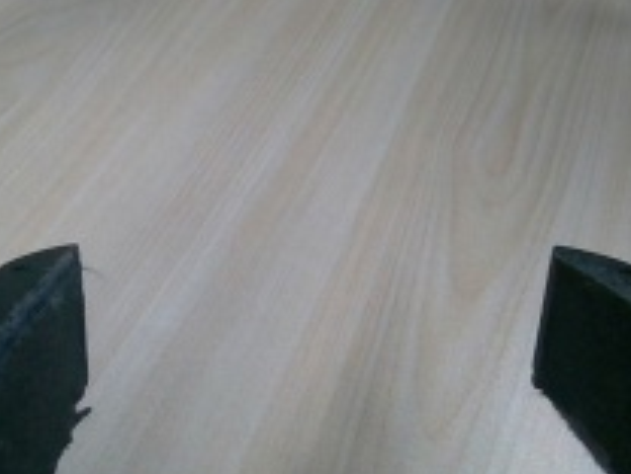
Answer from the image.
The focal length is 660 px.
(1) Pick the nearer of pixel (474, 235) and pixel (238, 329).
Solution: pixel (238, 329)
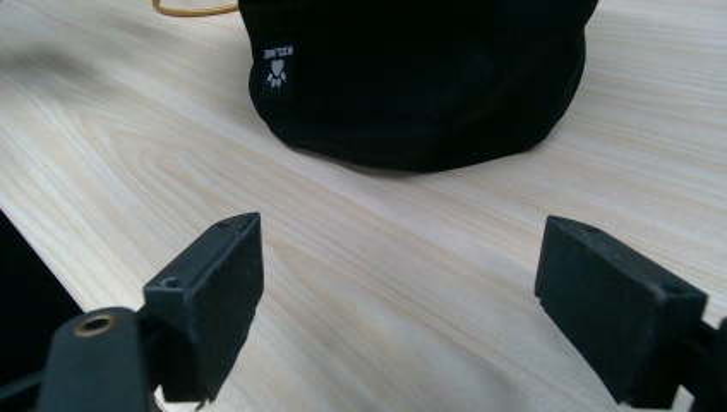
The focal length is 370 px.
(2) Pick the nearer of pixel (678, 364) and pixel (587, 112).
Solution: pixel (678, 364)
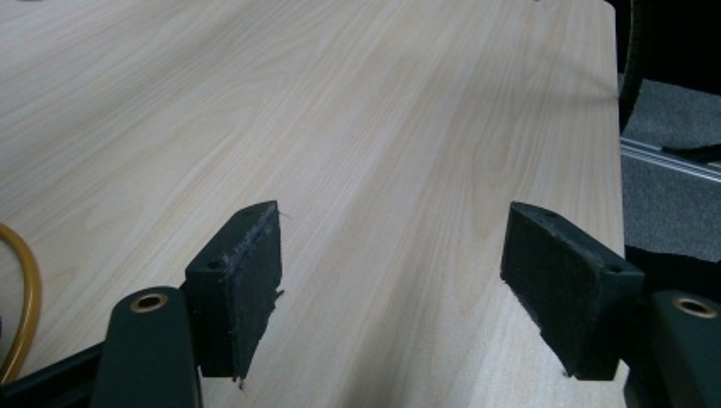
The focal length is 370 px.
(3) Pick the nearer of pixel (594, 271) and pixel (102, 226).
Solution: pixel (594, 271)
